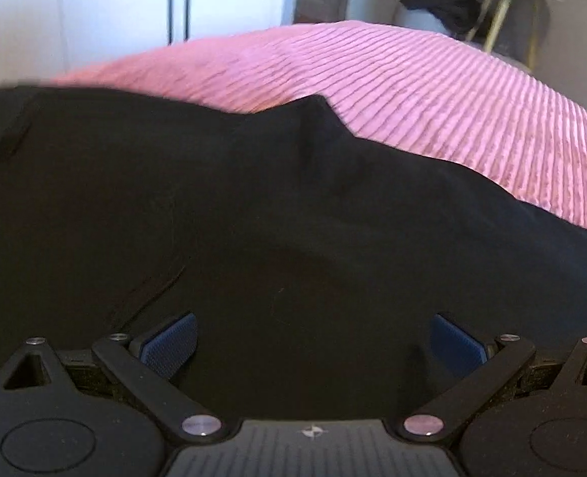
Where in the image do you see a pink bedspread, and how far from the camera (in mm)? [485, 107], 414mm
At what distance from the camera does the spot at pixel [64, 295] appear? It's about 164mm away.
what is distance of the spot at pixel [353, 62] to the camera It's about 466mm away.
